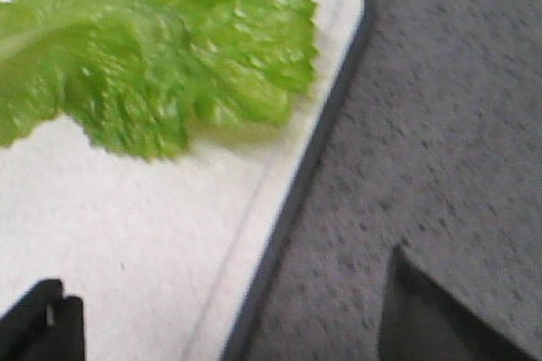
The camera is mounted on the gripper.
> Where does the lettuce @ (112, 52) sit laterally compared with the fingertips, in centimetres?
Left by 4.0 cm.
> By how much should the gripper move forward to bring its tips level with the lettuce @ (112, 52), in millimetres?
About 132 mm.
